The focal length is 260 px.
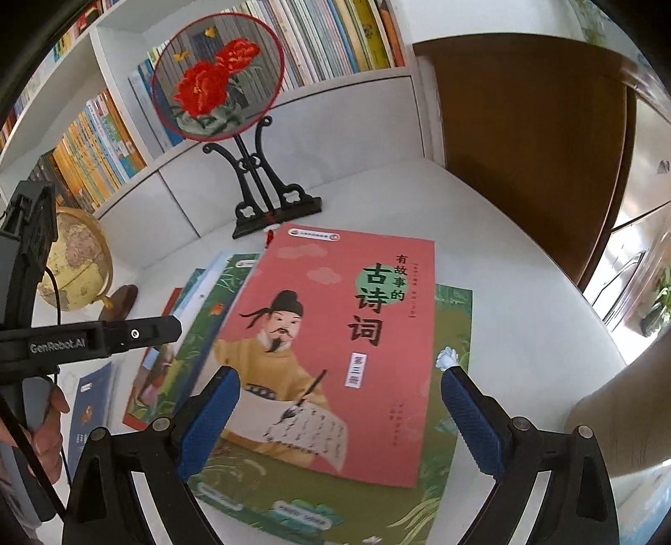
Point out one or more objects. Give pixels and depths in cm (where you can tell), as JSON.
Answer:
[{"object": "pink book", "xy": [336, 336], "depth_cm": 19.2}, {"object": "cabinet", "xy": [646, 235]}]

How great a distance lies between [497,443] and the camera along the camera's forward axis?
0.189 feet

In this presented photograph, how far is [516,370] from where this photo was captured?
0.162 metres

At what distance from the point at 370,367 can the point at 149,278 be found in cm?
50.1

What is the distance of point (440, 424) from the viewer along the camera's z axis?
0.150 meters

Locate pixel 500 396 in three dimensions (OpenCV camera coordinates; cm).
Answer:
(12.0, 7.4, 15.5)

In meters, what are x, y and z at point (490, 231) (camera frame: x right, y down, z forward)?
(0.182, -0.079, 0.266)

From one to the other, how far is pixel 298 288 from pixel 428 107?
42.0cm

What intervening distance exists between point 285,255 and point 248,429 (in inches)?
6.38

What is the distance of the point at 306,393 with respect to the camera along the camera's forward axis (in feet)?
0.549

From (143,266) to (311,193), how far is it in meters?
0.423

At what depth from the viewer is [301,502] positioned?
0.413 ft

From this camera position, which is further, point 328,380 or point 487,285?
point 487,285

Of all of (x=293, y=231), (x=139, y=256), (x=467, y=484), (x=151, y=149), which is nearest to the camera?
(x=467, y=484)

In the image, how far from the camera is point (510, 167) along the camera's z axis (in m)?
0.246

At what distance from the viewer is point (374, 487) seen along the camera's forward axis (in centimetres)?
13.0

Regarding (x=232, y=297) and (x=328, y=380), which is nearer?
(x=328, y=380)

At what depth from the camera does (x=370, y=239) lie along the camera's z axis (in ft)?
0.843
